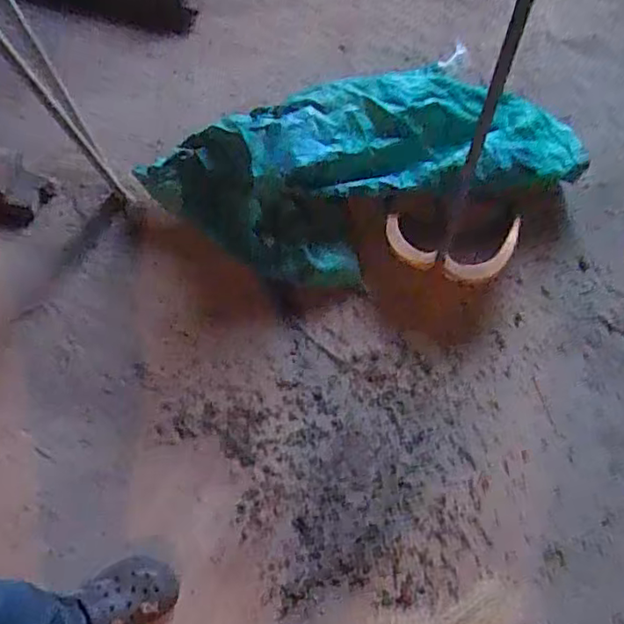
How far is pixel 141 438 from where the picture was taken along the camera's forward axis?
3.664 ft

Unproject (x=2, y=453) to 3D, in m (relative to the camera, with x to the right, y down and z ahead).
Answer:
(-0.562, 0.258, 1.108)

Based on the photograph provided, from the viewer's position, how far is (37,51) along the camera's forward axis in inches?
39.54

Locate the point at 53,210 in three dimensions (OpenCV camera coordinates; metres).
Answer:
(-0.548, -0.215, 1.292)

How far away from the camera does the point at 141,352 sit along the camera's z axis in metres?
1.194

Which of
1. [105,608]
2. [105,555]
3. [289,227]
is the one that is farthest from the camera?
[289,227]

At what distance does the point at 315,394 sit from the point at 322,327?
13.0 centimetres

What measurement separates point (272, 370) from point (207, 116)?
0.664 m

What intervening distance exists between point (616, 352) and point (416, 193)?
45.8 centimetres

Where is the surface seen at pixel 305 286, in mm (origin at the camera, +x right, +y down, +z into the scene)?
(-13, -49, 1193)

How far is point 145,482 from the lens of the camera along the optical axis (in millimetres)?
1090

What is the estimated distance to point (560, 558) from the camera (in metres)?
0.988

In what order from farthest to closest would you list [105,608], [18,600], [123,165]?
1. [123,165]
2. [105,608]
3. [18,600]

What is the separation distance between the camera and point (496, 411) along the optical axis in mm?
1094

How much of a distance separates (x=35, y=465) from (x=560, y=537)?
36.11 inches

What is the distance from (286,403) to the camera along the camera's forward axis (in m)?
1.121

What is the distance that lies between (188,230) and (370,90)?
17.65 inches

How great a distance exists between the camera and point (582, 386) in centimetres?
108.6

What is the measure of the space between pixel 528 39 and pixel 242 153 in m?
0.683

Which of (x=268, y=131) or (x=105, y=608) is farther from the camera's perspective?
(x=268, y=131)

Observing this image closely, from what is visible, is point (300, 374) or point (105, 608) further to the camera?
point (300, 374)

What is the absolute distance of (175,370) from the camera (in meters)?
1.172
